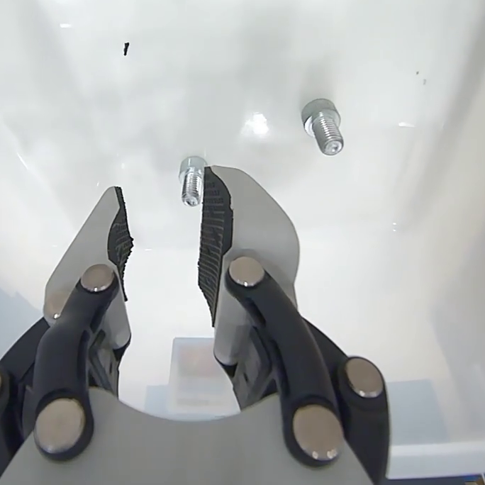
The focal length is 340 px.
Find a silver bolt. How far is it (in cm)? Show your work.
Location: (321, 118)
Endpoints: (309, 135), (340, 119)
Apparent size = √((340 − 309)² + (135 − 119)²) = 35 px
Actual size ≈ 1.2 cm
Distance = focal length × actual size ÷ apparent size = 340 × 1.2 ÷ 35 = 11.7 cm
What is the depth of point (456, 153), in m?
0.13
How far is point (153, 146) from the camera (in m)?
0.14
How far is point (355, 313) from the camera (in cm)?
23.0
